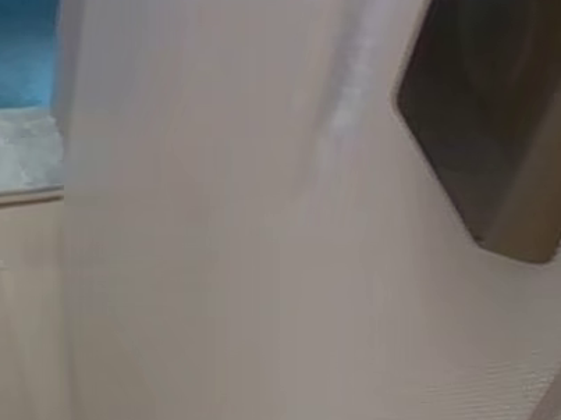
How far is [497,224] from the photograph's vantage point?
0.25m

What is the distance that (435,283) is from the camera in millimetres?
321

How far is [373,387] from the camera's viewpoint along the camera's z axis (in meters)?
0.37

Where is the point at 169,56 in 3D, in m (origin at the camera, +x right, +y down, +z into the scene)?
(-0.084, -0.114, 0.657)

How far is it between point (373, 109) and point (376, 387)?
0.357 feet

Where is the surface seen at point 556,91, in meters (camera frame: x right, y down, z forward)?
(0.068, -0.030, 0.228)

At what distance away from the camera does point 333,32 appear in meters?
0.39

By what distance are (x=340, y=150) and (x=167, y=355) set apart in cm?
35.1

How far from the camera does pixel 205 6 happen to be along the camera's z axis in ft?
1.84

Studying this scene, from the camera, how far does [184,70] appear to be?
0.62 m

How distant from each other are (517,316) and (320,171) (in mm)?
147

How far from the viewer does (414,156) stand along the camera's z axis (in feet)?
1.08

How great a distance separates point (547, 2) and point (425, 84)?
63mm

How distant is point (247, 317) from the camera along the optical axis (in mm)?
514

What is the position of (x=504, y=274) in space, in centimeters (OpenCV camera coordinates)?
(6.6, 1.9, 28.2)

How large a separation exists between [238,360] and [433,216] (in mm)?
240

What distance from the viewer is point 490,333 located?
29.0 cm
